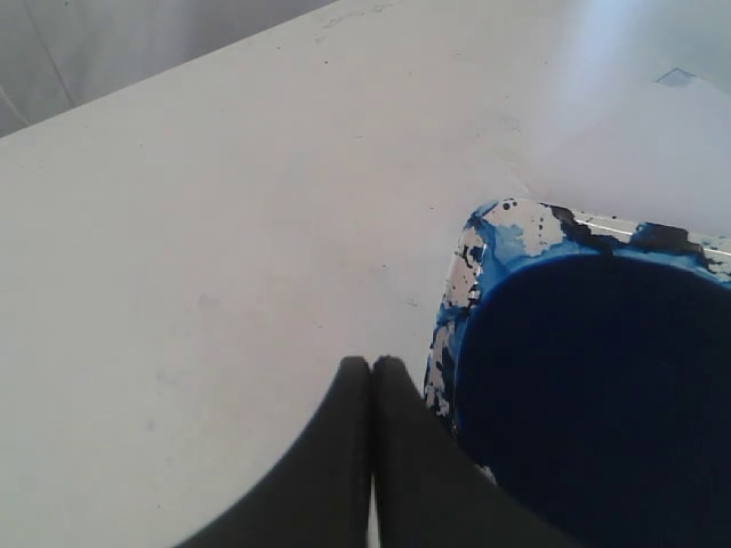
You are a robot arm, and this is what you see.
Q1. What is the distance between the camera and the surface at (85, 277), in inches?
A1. About 13.4 inches

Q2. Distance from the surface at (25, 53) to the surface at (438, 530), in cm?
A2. About 48.2 centimeters

